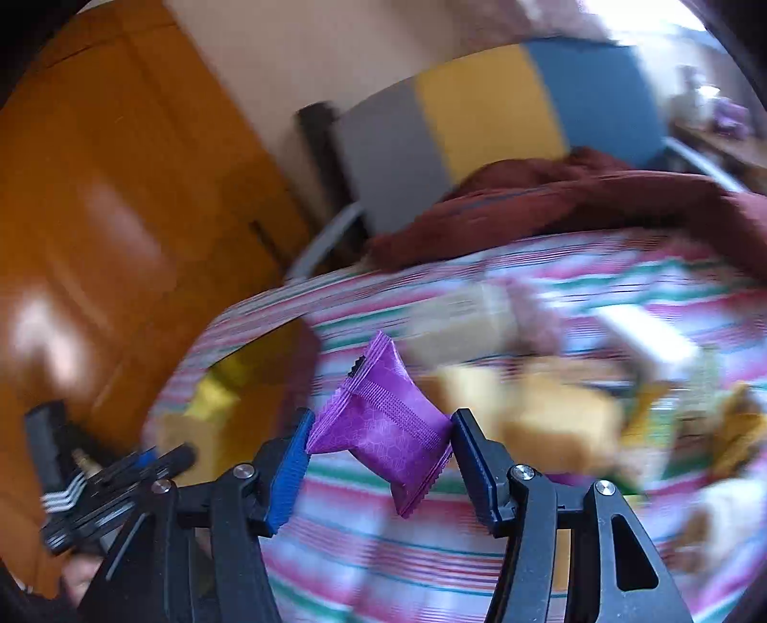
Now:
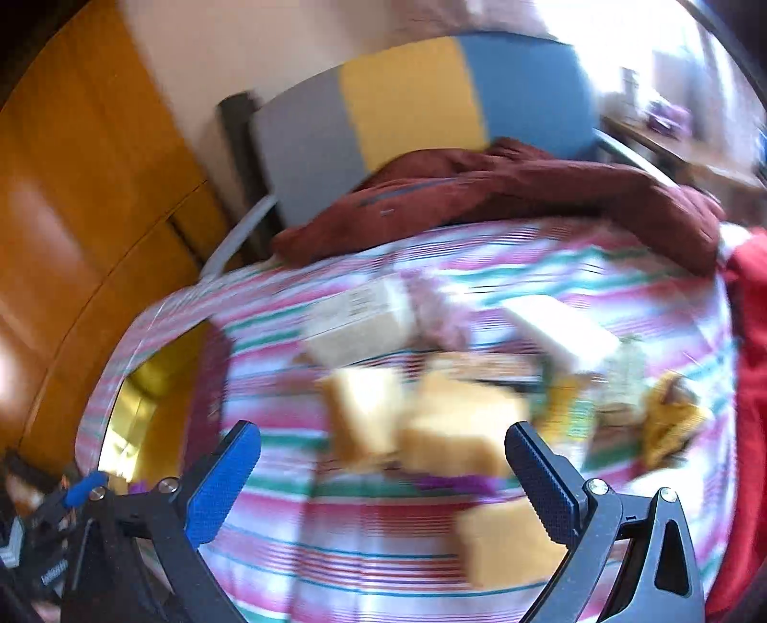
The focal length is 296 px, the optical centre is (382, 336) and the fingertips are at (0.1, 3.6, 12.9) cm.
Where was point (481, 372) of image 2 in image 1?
[573, 376]
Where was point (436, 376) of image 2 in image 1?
[538, 376]
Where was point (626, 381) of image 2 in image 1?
[705, 389]
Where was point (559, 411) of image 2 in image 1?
[643, 417]
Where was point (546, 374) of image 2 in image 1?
[637, 380]
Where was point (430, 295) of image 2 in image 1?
[526, 301]
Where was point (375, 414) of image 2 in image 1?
[480, 408]
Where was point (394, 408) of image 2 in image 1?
[496, 404]
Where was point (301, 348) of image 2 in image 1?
[402, 347]
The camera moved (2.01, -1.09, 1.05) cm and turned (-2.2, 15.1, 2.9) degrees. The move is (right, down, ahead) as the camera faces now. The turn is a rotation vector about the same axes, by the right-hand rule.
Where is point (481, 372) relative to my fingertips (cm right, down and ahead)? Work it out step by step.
Match in image 1: (573, 376)
Lens distortion: too large to triangulate
Depth ~ 21.7 cm
Right of the camera ~ 7.6 cm
Down from the camera ~ 2.8 cm
Offset = (right, down, depth) - fingertips = (7.6, 2.8, 21.7) - (0.1, 3.6, 12.9) = (7.5, -0.8, 8.8) cm
Is that point where the fingertips would close? no
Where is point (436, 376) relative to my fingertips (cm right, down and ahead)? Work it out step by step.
Match in image 1: (538, 376)
Lens distortion: too large to triangulate
Depth ~ 19.4 cm
Right of the camera = (x - centre x) * depth / focal length = (436 - 382) * 19.4 / 296 = 3.5 cm
Down from the camera = (y - centre y) * depth / focal length = (376 - 336) * 19.4 / 296 = 2.6 cm
Offset = (right, down, depth) - fingertips = (3.5, 2.6, 19.4) - (0.1, 3.6, 12.9) = (3.4, -1.0, 6.5) cm
Is that point where the fingertips would close? no
